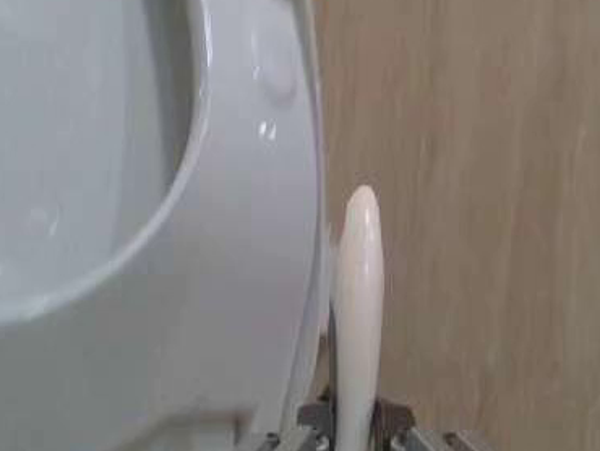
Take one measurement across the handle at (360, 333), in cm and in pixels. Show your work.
Real size ≈ 1.8 cm
Edge pixels: (336, 333), (381, 333)
Apparent size = 381 - 336 = 45 px
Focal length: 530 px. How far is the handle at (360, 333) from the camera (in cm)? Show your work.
Distance from the camera = focal length × real size / apparent size = 530 × 1.8 / 45 = 21.2 cm
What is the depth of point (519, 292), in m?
0.515
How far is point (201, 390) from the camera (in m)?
0.289
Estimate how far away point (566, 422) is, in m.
0.473
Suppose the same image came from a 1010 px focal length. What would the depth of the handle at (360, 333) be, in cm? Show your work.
Distance from the camera = focal length × real size / apparent size = 1010 × 1.8 / 45 = 40.4 cm
